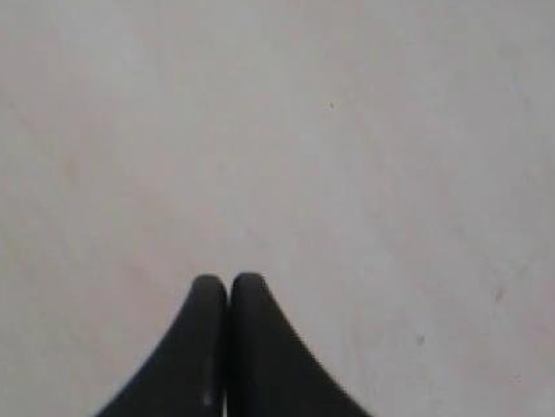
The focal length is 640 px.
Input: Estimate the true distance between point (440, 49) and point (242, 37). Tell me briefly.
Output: The distance is about 10.8cm.
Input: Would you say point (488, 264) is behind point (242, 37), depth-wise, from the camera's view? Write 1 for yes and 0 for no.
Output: 1
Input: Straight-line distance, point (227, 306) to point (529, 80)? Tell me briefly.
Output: Somewhere around 29.8cm.
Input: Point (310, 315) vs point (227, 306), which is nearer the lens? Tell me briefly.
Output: Point (227, 306) is in front.
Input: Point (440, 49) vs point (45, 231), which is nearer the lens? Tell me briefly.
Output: Point (45, 231), by the look of it.
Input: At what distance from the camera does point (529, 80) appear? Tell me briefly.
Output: Depth: 35.2cm.
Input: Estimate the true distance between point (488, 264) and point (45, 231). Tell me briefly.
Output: Straight line: 21.4cm.
